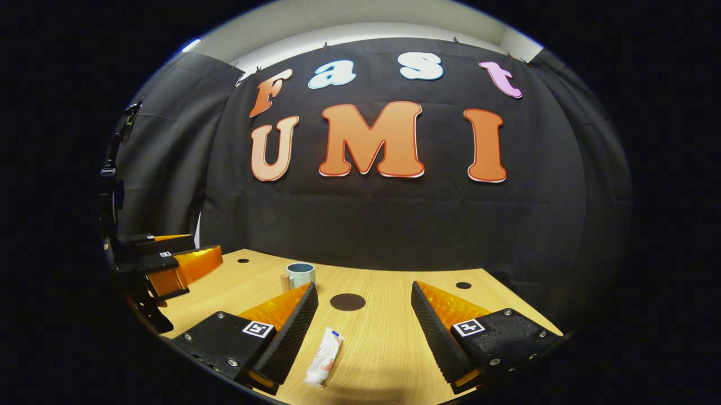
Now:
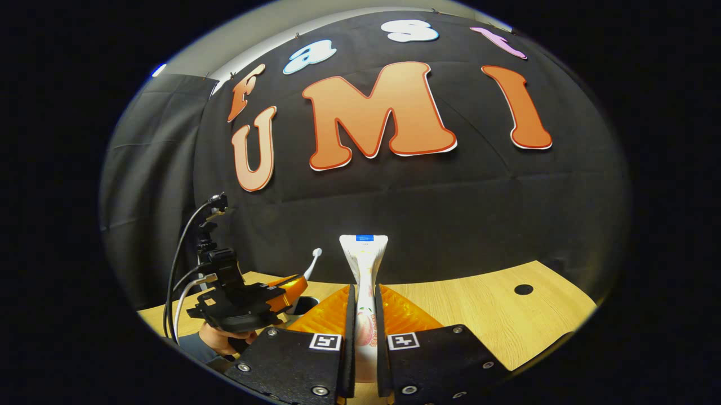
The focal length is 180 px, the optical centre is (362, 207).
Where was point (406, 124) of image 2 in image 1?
[392, 153]
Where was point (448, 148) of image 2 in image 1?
[416, 175]
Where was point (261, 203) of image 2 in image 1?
[269, 191]
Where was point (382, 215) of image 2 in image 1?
[364, 215]
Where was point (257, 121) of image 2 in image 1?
[280, 125]
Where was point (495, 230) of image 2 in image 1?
[443, 236]
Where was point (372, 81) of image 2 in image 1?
[376, 115]
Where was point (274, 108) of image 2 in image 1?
[296, 118]
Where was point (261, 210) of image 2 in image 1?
[269, 196]
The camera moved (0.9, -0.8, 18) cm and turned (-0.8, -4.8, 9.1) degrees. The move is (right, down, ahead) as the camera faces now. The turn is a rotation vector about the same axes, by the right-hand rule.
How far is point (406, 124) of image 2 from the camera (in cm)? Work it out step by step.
In image 1: (392, 153)
Lens distortion: too large to triangulate
Depth by eye ≈ 35.0 cm
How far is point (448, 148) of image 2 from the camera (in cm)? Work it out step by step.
In image 1: (416, 175)
Lens distortion: too large to triangulate
Depth by eye ≈ 33.5 cm
